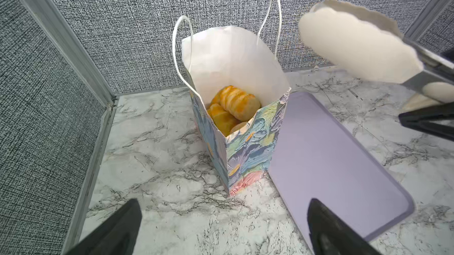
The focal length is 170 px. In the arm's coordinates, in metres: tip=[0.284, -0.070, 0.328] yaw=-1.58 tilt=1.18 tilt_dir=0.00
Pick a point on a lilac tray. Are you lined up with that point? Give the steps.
Lilac tray: at (322, 167)
Spot straight below the gripper: (224, 252)
Gap right in the image ≈ 0.253 m
Gap up in the image ≈ 0.159 m
Image right, in the arm's axes = (cos(yaw), sin(yaw)) = (cos(-1.58), sin(-1.58)) = (-0.009, -1.000)
Image up, in the arm's axes = (-sin(yaw), cos(yaw)) = (1.000, -0.009)
Move = gap right * image right + gap up * image up = 0.253 * (-0.009, -1.000) + 0.159 * (1.000, -0.009) = (0.157, -0.254) m
Target = tip + move = (0.284, -0.070) + (0.157, -0.254) = (0.441, -0.324) m
Distance to move = sqrt(0.157^2 + (-0.254)^2) = 0.299 m
Lined up (within 0.02 m)? 0.299 >= 0.02, so no
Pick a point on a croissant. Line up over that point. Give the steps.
Croissant: at (241, 103)
Spot straight below the gripper: (224, 252)
Gap right in the image ≈ 0.041 m
Gap up in the image ≈ 0.228 m
Image right, in the arm's axes = (cos(yaw), sin(yaw)) = (cos(-1.58), sin(-1.58)) = (-0.009, -1.000)
Image up, in the arm's axes = (-sin(yaw), cos(yaw)) = (1.000, -0.009)
Move = gap right * image right + gap up * image up = 0.041 * (-0.009, -1.000) + 0.228 * (1.000, -0.009) = (0.228, -0.043) m
Target = tip + move = (0.284, -0.070) + (0.228, -0.043) = (0.512, -0.113) m
Distance to move = sqrt(0.228^2 + (-0.043)^2) = 0.232 m
Lined up to begin with (within 0.02 m)? 0.232 >= 0.02, so no
